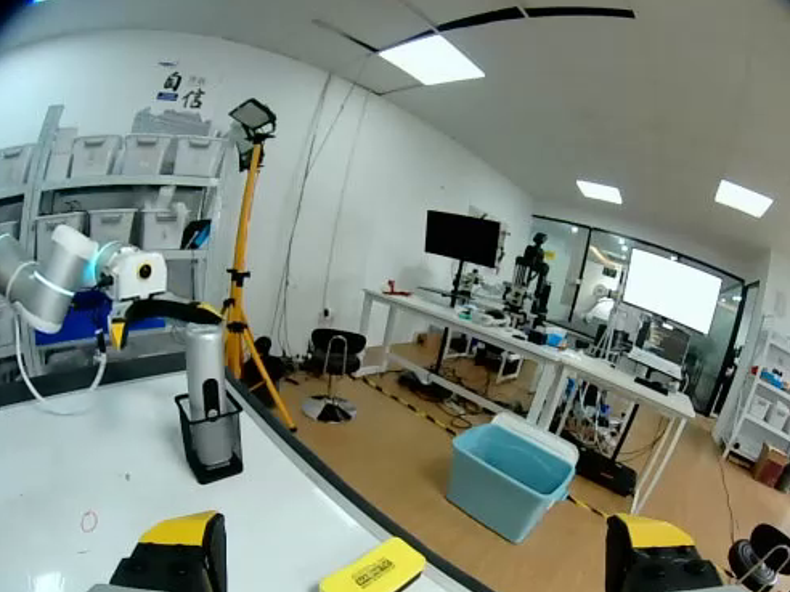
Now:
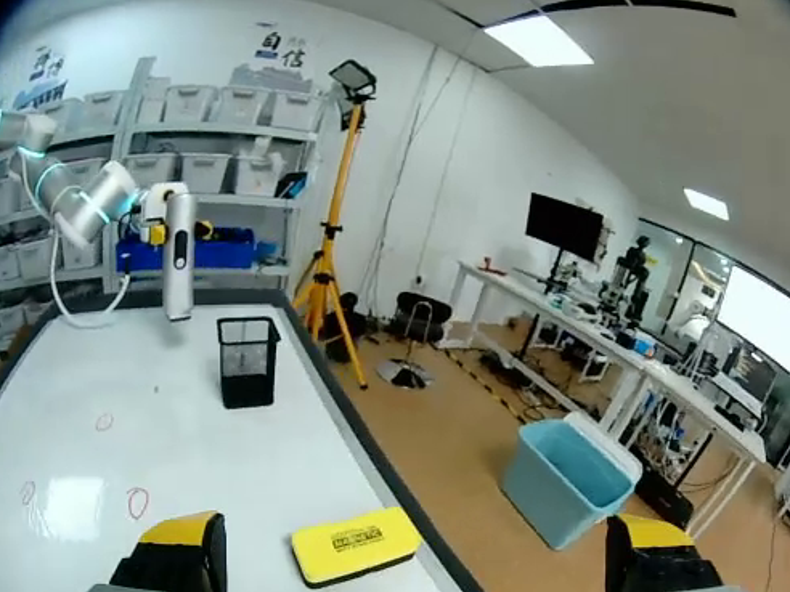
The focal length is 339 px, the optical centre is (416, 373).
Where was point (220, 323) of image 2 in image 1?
[179, 399]
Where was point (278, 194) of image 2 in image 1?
[184, 246]
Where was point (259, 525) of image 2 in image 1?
[280, 586]
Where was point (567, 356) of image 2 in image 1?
[481, 361]
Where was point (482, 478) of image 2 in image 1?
[428, 494]
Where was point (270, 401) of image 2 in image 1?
[241, 469]
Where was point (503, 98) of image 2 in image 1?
[393, 120]
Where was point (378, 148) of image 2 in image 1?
[276, 185]
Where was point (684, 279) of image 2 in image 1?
[584, 265]
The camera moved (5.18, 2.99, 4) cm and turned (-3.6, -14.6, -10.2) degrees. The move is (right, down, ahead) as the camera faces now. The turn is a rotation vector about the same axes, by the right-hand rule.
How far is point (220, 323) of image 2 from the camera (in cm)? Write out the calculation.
Same point in image 1: (179, 399)
Lens distortion: too large to triangulate
Depth ≈ 38.4 cm
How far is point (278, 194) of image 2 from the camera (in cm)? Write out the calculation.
Same point in image 1: (184, 246)
Lens distortion: too large to triangulate
Depth ≈ 165.9 cm
